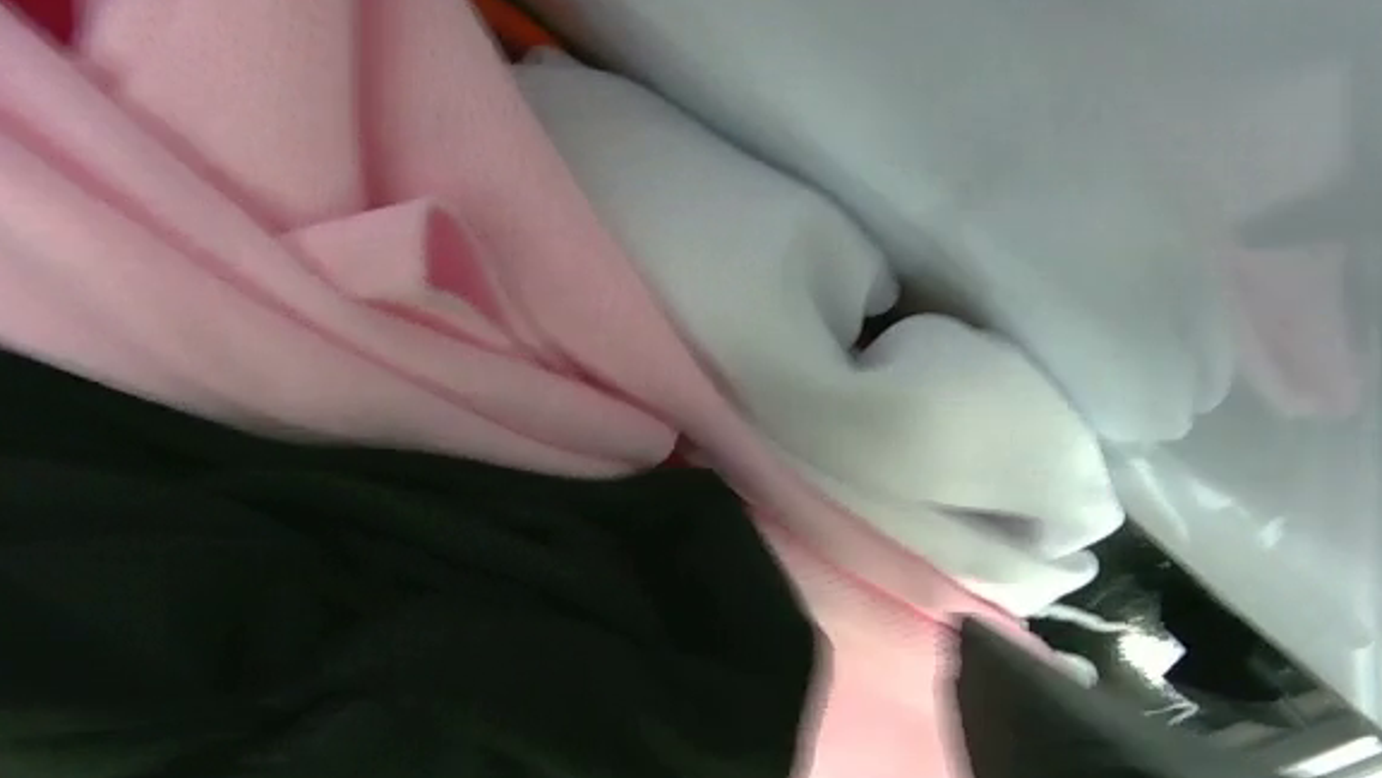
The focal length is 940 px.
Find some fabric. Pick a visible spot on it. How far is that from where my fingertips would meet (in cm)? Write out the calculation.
Where the fingertips would meet: pixel (701, 639), depth ≈ 14.9 cm
Fabric: pixel (934, 433), depth ≈ 12.7 cm
Ahead = object depth - fingertip depth = 12.7 - 14.9 = -2.2 cm
Right of the fingertips ≈ 3.2 cm
Down from the fingertips ≈ -3.1 cm
Total distance = √(ahead² + right² + down²) = √((-2.2)² + 3.2² + (-3.1)²) = 5.0 cm
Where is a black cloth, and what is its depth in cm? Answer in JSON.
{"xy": [380, 757], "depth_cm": 11.8}
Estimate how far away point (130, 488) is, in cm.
11.2
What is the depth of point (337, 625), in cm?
11.6
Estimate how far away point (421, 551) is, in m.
0.121
